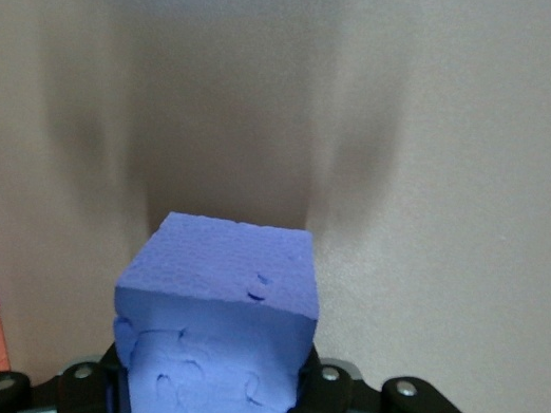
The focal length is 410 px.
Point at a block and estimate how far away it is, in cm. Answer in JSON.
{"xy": [215, 300], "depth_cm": 11.5}
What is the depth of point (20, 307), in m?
0.208
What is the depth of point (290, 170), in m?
0.169
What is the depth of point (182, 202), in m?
0.180
